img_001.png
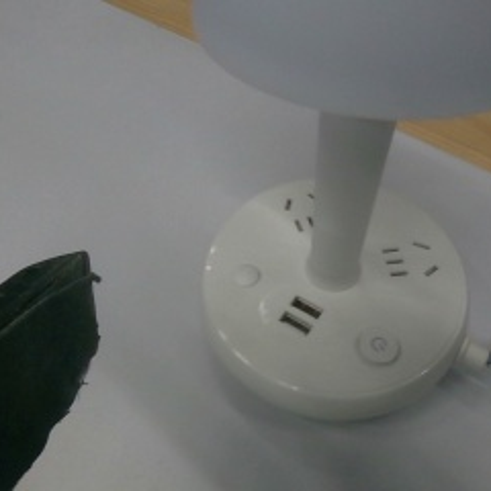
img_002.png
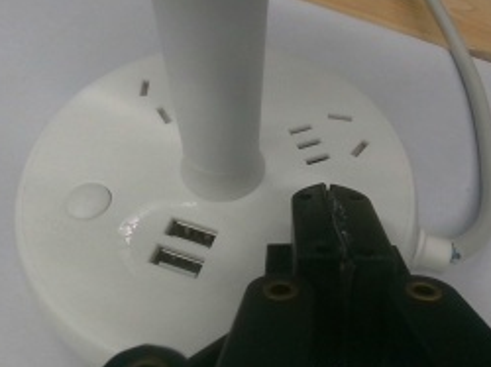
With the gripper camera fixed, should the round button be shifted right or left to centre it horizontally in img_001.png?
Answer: Left.
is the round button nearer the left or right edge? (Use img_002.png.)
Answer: Left.
